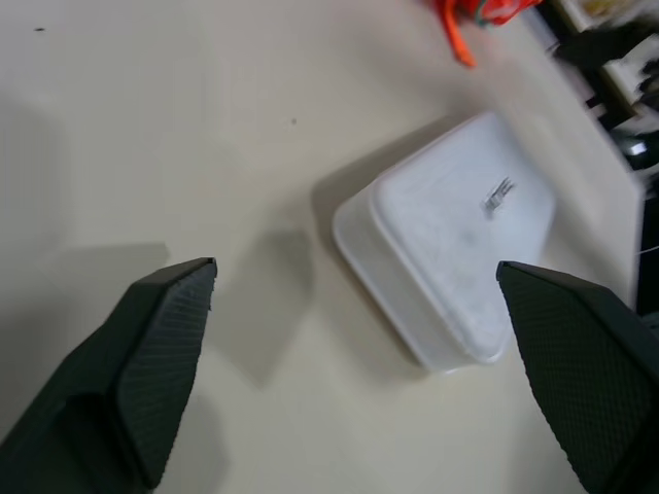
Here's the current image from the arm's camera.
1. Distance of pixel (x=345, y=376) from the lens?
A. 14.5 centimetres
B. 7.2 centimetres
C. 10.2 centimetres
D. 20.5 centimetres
A. 14.5 centimetres
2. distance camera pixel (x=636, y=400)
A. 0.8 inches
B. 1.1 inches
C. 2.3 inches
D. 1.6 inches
C. 2.3 inches
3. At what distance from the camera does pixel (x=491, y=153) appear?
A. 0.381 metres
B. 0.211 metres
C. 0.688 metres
B. 0.211 metres
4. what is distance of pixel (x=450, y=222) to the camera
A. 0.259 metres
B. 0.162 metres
B. 0.162 metres
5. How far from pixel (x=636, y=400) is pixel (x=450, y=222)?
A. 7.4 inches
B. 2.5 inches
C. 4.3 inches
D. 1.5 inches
C. 4.3 inches
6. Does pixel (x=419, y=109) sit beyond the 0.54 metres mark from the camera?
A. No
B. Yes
A. No
